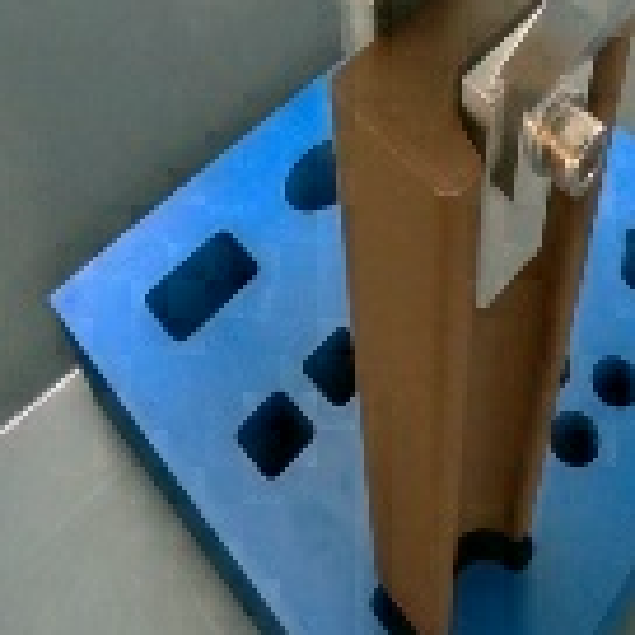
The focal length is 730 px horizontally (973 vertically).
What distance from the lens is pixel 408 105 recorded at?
0.383ft

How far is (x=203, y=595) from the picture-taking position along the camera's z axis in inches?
11.75

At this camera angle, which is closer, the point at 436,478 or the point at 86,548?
the point at 436,478

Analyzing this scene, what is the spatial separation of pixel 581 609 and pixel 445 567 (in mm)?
65

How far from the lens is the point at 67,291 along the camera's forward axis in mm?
320

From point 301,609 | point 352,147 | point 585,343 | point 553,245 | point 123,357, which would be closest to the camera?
point 352,147

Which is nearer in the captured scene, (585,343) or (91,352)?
(585,343)

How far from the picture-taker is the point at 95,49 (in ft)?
1.110

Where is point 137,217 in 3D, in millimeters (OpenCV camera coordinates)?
(-87, -37, 373)

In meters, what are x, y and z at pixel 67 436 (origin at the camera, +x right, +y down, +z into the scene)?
(-0.112, 0.041, 0.347)

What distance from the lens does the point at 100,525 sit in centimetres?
32.1

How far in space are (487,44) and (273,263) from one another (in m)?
0.200

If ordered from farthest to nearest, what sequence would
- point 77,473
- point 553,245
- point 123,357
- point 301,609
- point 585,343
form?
1. point 77,473
2. point 123,357
3. point 585,343
4. point 301,609
5. point 553,245

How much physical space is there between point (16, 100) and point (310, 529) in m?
0.188

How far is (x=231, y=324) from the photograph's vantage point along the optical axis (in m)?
0.301

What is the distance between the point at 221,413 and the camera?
11.02 inches

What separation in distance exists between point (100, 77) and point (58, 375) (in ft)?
0.353

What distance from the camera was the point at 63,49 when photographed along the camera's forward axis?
330 mm

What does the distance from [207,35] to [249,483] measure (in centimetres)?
18.2

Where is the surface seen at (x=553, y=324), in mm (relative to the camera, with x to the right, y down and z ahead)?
(56, 1, 167)

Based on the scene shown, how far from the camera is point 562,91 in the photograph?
10.7 centimetres

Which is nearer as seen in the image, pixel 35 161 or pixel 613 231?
pixel 613 231

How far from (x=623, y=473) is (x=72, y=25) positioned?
0.264 metres
